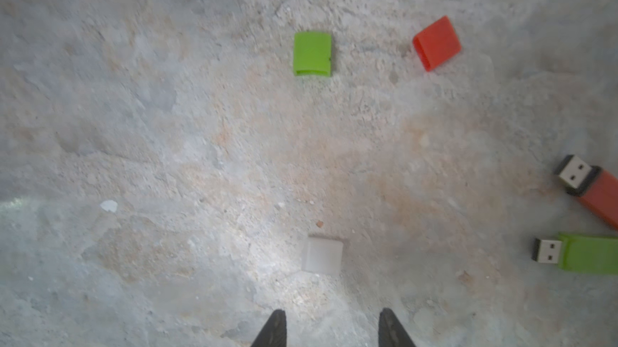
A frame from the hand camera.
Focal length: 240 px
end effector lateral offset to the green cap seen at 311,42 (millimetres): 11 to the left
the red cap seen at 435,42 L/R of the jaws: right
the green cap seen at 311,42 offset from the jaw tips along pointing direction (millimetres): 69
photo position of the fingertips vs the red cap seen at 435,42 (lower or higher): lower
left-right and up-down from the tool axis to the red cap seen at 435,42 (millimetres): 48 to the right / 93 up
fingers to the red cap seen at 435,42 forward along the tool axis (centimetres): 7
